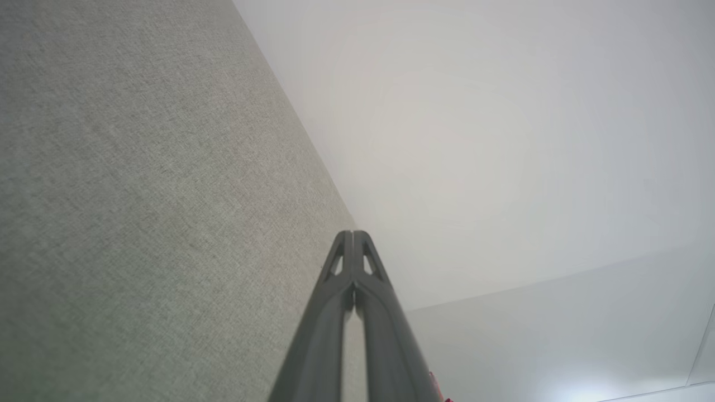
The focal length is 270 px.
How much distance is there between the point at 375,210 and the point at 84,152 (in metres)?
0.595

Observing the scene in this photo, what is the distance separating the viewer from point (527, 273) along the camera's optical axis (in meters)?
0.735

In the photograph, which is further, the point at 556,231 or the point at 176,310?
the point at 556,231

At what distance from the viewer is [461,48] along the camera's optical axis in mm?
490

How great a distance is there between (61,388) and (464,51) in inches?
24.56

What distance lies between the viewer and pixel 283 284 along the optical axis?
0.807 feet

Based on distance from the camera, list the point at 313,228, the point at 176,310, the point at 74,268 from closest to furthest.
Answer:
the point at 74,268 < the point at 176,310 < the point at 313,228

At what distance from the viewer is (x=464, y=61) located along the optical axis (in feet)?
1.641

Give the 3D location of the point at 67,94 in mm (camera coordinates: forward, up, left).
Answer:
(133, 62, 151)

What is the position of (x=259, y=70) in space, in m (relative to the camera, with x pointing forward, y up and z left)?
(0.357, 0.189, 0.128)

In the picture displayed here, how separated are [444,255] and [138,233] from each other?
2.295ft

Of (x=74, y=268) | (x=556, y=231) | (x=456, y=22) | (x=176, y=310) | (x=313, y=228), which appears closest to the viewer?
(x=74, y=268)

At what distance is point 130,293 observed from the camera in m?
0.136

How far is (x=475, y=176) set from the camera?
2.013 ft

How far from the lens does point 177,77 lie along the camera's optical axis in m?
0.209

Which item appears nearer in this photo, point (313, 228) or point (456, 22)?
point (313, 228)

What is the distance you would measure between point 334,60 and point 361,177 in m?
0.254

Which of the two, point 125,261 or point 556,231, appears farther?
point 556,231

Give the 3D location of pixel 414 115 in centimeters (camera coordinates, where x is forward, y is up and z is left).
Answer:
(56.9, 20.3, -12.2)

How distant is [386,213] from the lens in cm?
69.7

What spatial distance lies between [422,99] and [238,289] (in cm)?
50.5

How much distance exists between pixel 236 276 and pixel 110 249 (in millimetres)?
82

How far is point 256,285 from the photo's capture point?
216mm
